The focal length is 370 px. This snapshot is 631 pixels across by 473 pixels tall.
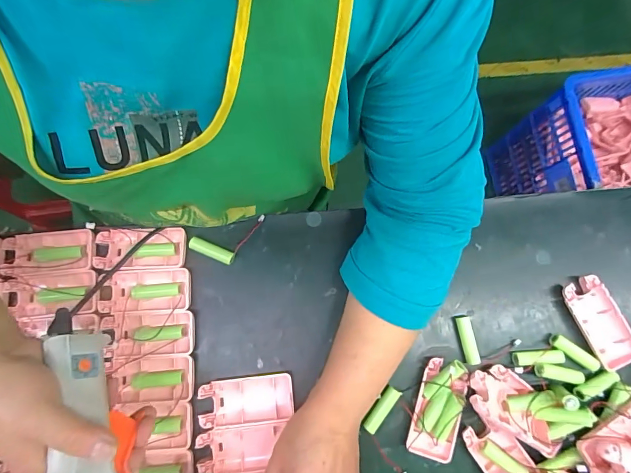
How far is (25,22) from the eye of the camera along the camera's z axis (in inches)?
7.83

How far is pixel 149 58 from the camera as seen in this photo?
0.730 ft

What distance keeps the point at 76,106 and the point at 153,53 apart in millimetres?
67

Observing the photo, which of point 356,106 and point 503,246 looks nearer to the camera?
point 356,106

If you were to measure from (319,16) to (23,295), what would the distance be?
0.415 m

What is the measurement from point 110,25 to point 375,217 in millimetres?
248

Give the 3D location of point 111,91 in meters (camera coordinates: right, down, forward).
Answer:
(-0.132, -0.094, 0.242)

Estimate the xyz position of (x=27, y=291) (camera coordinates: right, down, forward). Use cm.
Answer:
(-31.3, 6.0, 40.5)

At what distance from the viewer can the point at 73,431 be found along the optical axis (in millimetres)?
250

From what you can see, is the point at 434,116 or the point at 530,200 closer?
the point at 434,116

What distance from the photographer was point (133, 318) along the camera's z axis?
1.292 ft

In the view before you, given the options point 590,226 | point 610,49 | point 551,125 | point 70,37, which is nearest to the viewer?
point 70,37

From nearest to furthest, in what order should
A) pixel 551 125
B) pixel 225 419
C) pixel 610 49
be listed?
pixel 225 419
pixel 551 125
pixel 610 49

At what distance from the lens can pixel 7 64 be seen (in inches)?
8.39

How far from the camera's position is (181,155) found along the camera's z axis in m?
0.270

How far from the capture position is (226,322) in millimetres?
408

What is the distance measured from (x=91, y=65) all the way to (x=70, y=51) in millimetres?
12

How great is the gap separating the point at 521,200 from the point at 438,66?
0.252m

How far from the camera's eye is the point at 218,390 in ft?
1.273

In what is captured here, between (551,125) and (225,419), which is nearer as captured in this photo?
(225,419)

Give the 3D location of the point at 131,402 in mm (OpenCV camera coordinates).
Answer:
(-186, 167, 374)

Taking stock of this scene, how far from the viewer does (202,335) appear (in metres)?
0.403

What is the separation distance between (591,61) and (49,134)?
1609mm
